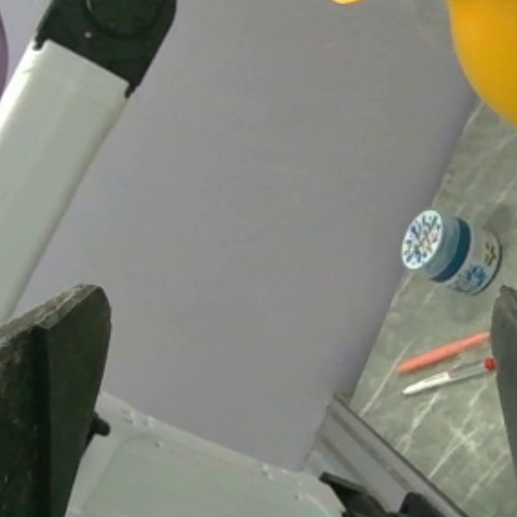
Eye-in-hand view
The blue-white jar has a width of 6.1 cm.
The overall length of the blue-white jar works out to 9.0 cm.
